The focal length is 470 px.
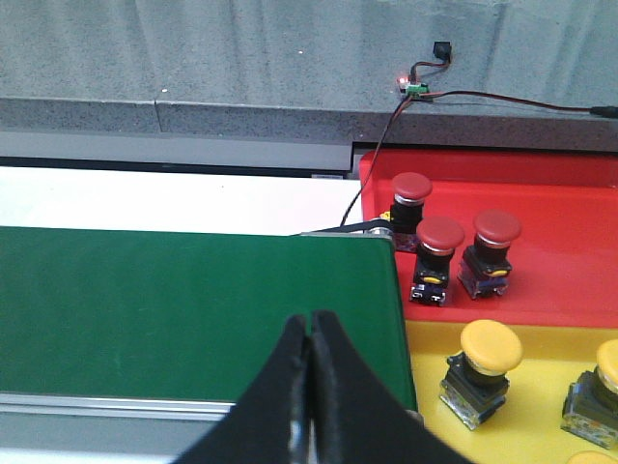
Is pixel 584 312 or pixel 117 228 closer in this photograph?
pixel 584 312

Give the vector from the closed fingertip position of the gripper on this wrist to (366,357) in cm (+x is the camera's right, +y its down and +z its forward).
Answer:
(3.6, 5.5, 19.0)

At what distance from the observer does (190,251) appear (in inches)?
14.84

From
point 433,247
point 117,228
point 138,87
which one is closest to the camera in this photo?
point 433,247

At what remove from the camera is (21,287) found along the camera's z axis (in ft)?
1.140

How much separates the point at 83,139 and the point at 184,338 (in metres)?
0.360

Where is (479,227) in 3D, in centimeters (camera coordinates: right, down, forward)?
(14.3, 0.5, 39.3)

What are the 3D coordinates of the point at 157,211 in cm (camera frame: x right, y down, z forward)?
(-16.4, -1.1, 52.8)

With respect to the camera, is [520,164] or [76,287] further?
[520,164]

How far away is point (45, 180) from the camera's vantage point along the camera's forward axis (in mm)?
572

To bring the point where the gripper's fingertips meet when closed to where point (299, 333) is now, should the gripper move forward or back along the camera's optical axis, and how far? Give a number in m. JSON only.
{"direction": "back", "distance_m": 0.017}

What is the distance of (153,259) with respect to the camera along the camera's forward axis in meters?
0.370

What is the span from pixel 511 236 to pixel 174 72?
427mm

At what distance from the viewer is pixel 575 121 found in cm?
50.1

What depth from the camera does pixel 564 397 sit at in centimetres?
35.8

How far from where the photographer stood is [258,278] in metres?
0.356

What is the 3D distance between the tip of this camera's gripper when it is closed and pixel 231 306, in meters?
0.228

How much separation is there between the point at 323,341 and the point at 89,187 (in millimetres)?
538

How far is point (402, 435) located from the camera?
0.065 metres

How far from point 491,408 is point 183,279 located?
234mm

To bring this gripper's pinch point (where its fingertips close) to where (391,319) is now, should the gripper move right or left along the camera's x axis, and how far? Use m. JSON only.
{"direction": "right", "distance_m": 0.056}

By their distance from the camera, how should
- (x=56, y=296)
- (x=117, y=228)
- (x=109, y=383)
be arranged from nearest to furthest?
(x=109, y=383) < (x=56, y=296) < (x=117, y=228)

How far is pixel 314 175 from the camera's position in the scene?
589 millimetres

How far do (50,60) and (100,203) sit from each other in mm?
213

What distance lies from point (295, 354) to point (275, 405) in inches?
0.66

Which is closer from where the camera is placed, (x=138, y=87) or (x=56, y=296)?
(x=56, y=296)

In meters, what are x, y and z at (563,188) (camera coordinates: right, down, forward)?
(0.300, -0.037, 0.559)
